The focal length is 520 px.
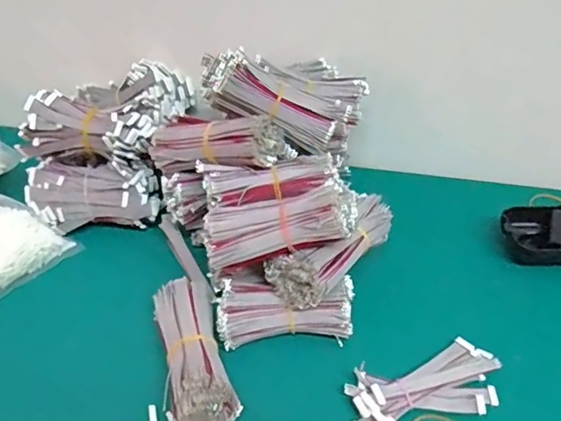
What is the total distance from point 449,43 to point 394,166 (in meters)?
0.128

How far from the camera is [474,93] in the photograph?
50.3cm

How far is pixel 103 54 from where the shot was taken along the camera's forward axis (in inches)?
23.58

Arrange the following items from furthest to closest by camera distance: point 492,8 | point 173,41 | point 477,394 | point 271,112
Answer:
1. point 173,41
2. point 492,8
3. point 271,112
4. point 477,394

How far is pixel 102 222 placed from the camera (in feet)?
1.523

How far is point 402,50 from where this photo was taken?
0.486 meters

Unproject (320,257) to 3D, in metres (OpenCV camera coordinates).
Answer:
(0.026, 0.031, 0.343)

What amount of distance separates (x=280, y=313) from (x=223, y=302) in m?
0.041

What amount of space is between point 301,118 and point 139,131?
144 millimetres

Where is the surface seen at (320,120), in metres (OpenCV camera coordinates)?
(0.030, -0.067, 0.386)

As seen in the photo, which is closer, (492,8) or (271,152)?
(271,152)

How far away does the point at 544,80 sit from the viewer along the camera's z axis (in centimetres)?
48.7

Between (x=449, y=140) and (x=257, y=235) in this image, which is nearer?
(x=257, y=235)

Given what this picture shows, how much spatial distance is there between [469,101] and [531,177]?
9.6 cm

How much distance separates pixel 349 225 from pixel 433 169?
8.32 inches

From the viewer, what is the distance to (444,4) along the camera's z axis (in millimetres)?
481

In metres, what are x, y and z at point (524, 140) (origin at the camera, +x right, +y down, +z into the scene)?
(0.238, -0.068, 0.504)

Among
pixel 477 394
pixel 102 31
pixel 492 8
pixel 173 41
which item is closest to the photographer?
pixel 477 394

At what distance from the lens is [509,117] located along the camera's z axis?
50.3 centimetres

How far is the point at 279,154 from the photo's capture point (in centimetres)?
38.9

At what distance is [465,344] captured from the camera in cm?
36.2

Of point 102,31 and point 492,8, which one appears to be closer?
point 492,8

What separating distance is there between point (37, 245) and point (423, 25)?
0.396m
